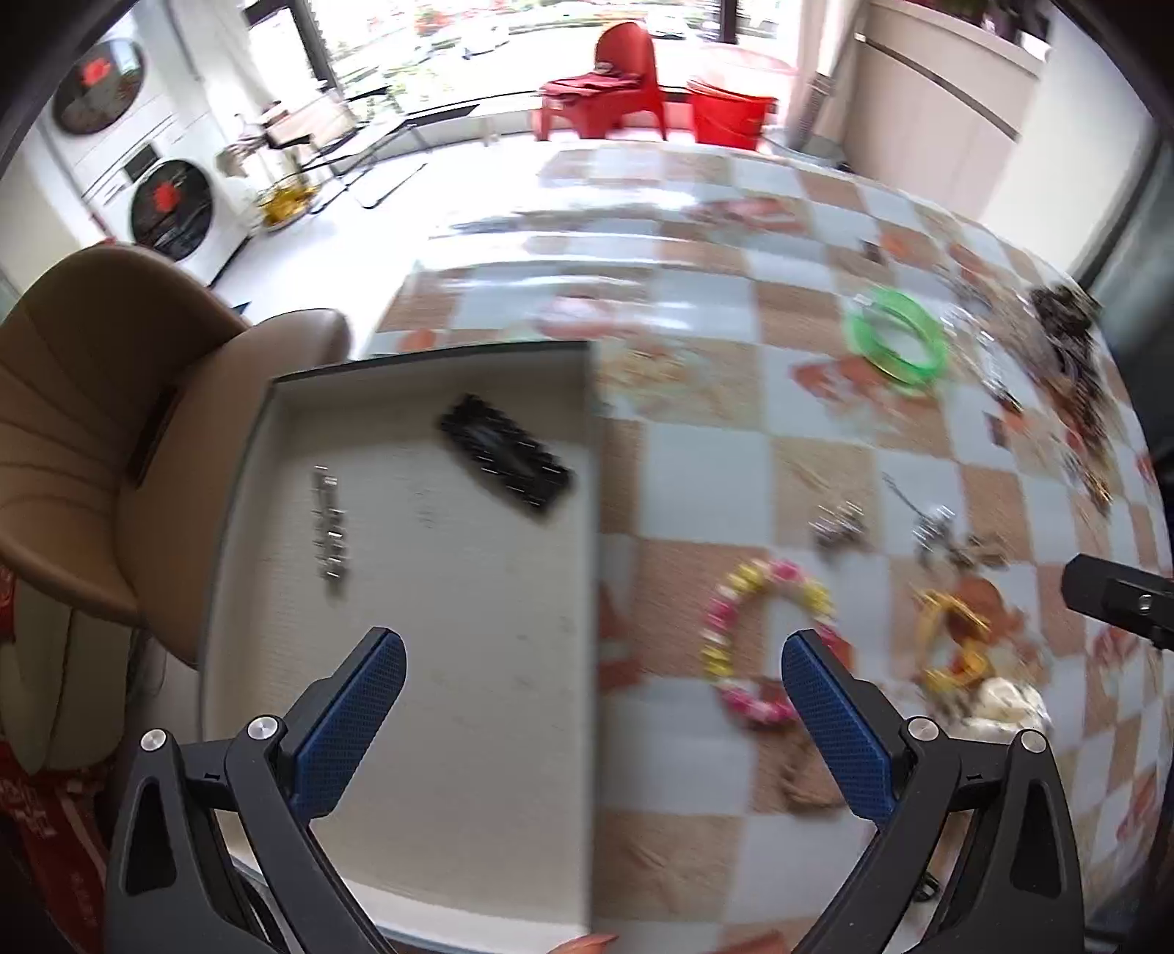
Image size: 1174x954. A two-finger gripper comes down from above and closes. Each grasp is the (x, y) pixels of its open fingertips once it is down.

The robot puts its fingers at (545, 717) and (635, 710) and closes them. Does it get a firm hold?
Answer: Yes

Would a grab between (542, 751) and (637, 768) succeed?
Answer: Yes

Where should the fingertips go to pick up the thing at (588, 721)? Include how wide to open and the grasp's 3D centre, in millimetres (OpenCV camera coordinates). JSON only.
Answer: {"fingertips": [[560, 699], [621, 701]], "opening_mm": 26, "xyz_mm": [-1, 83, 177]}

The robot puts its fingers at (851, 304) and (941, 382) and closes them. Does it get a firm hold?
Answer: Yes

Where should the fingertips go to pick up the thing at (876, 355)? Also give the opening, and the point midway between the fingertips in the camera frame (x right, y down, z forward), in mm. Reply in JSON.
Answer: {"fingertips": [[918, 355], [948, 382]], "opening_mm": 29, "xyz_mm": [235, -91, 237]}

